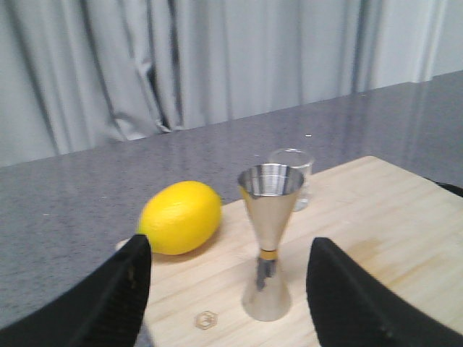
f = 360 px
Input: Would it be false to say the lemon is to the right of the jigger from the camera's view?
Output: yes
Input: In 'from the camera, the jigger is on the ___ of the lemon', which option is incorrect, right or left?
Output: left
